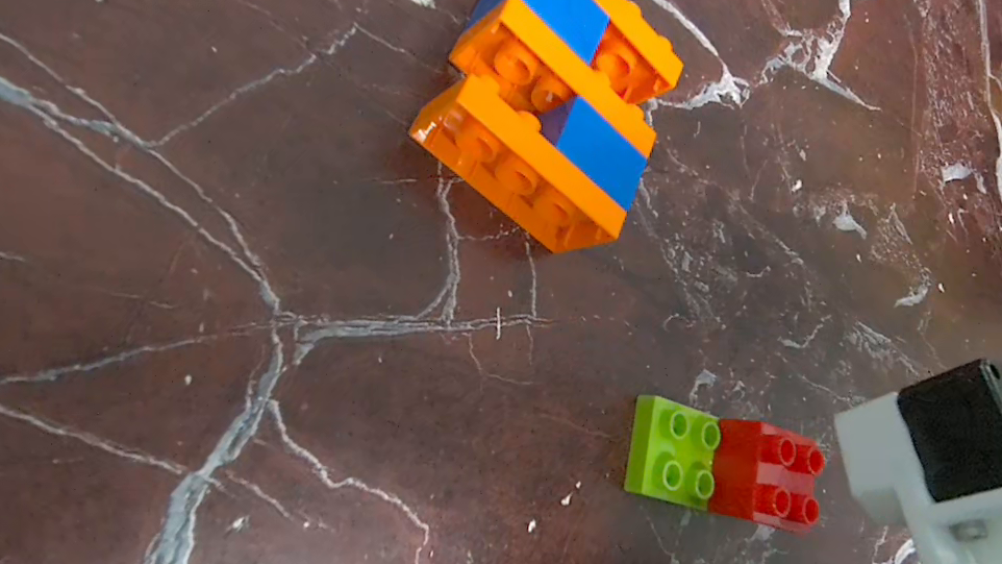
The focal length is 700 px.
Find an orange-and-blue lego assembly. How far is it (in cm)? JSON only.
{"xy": [544, 132], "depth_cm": 21.2}
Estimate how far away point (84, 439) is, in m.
0.16
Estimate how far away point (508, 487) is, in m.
0.22
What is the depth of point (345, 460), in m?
0.19
